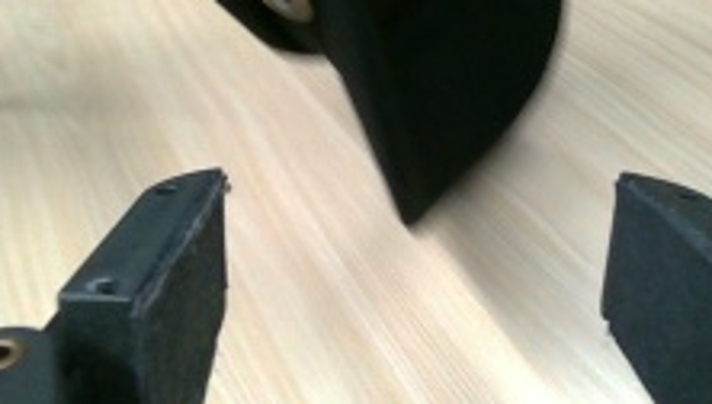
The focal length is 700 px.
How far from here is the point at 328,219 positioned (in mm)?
325

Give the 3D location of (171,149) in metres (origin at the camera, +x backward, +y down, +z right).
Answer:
(-0.376, -0.029, -0.100)

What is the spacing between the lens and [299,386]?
268 millimetres

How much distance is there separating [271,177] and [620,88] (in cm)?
18.3

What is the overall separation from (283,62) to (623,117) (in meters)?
0.196

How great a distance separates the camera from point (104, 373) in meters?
0.069

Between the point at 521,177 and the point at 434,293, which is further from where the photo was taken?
the point at 521,177

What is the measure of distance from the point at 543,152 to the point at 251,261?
0.146 metres

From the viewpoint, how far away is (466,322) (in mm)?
275

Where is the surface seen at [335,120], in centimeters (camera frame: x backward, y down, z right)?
(-37.2, -4.4, -1.1)

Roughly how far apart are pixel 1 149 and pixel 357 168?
213 millimetres

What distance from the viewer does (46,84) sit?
17.32 inches

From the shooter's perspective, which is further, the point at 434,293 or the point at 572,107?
the point at 572,107

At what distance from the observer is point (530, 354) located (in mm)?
262

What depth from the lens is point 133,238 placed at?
0.079 meters

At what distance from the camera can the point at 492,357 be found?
0.866ft

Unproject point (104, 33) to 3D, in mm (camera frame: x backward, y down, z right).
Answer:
(-475, -117, -174)

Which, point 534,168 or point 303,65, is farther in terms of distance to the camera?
point 303,65

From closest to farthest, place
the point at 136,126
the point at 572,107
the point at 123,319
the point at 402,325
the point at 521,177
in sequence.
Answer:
1. the point at 123,319
2. the point at 402,325
3. the point at 521,177
4. the point at 572,107
5. the point at 136,126

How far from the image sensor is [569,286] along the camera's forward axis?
0.279 metres

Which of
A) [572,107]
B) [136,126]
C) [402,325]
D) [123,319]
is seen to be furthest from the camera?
[136,126]

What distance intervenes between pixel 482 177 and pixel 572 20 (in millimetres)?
135

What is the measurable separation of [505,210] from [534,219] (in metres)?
0.013
